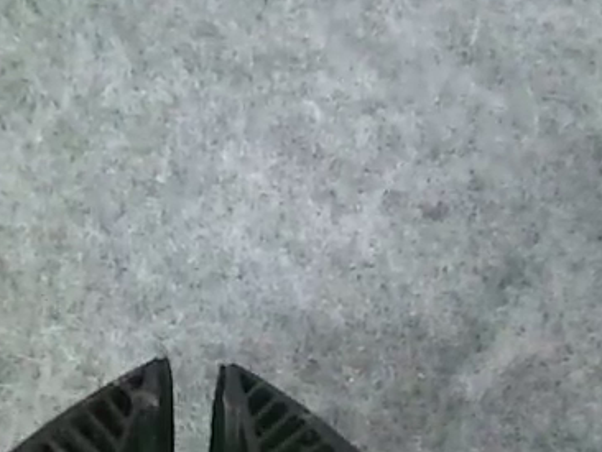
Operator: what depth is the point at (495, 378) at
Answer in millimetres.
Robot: 161 mm.
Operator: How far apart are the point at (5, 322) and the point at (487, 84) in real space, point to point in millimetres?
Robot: 121 mm.
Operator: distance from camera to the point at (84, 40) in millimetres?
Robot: 171 mm.
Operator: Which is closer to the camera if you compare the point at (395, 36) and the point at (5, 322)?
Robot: The point at (5, 322).
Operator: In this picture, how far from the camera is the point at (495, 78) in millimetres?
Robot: 180 mm.
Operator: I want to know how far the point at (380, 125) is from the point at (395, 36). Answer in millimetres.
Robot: 23 mm.
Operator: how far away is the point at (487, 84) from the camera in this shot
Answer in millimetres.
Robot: 179 mm.
